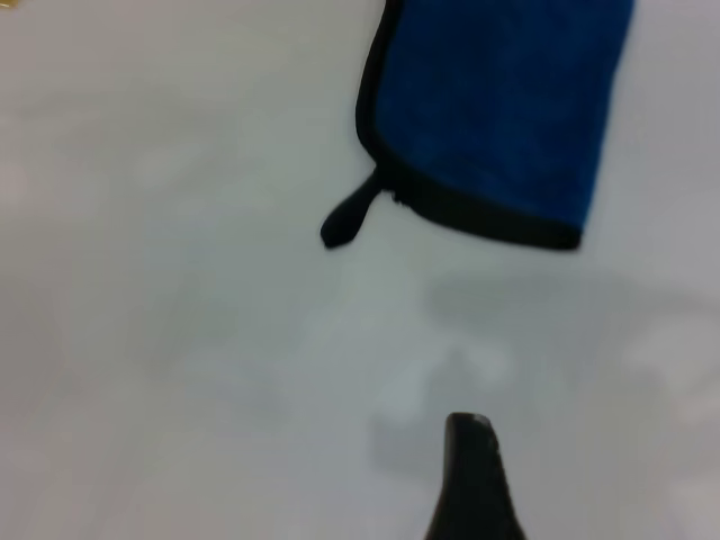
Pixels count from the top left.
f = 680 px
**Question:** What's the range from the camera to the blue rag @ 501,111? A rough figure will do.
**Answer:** Around 32 cm

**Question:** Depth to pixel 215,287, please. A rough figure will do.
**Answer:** Around 33 cm

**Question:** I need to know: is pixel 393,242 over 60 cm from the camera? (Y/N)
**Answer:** N

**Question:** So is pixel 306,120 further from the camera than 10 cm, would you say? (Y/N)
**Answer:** Y

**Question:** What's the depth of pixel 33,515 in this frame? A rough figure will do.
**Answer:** Around 32 cm

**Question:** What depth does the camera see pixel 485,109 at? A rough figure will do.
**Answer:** Around 32 cm

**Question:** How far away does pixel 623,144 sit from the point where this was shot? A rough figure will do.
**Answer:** Around 32 cm

